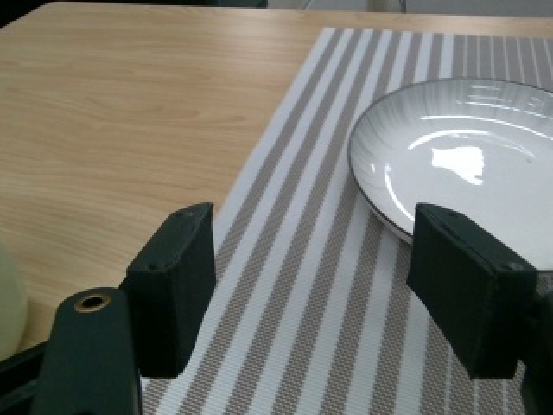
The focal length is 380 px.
<question>Roughly how much farther back than the surface at (194, 320) is the surface at (498, 52)?</question>
<answer>29.5 cm</answer>
<question>Which sits in front relative to the camera, the surface at (87, 26) or the surface at (234, 128)?</question>
<answer>the surface at (234, 128)</answer>
<question>Identify the one closer to the camera: the surface at (50, 85) or the surface at (346, 106).</question>
<answer>the surface at (346, 106)</answer>
